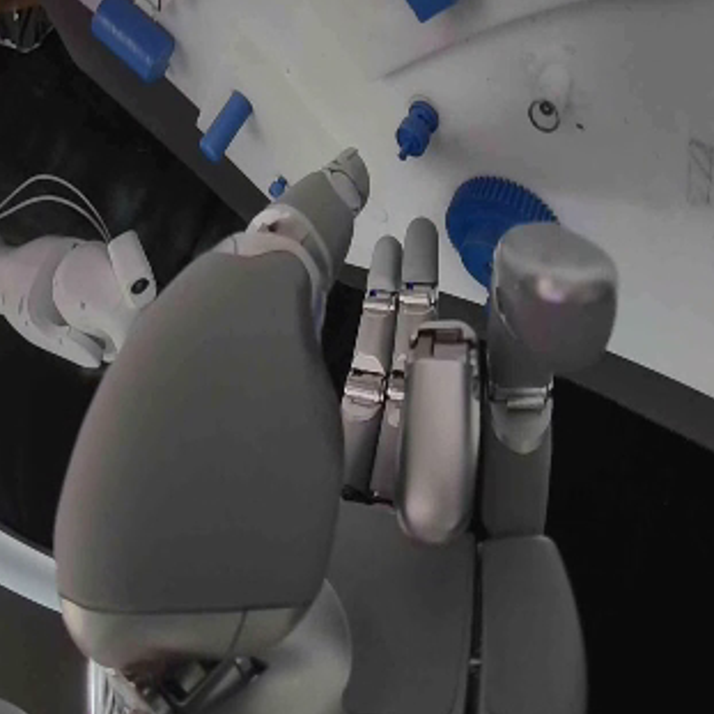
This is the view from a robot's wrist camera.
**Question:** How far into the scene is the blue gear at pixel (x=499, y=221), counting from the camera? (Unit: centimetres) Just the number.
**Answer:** 11.3

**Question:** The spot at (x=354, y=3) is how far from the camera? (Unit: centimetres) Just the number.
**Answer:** 7.4

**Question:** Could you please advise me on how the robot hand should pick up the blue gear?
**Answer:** Please grip it gently by opposite sides, taking care not to press hard on the teeth.

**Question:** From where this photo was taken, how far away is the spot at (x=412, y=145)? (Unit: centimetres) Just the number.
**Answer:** 10.8

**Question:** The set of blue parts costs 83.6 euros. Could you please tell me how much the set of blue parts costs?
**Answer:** The set of blue parts costs 83.6 euros.

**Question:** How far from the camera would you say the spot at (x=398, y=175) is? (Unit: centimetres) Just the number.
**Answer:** 15.1

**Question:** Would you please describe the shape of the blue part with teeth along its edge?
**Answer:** It is round, like a disc.

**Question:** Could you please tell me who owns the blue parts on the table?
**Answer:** Sorry, the photo can't show that.

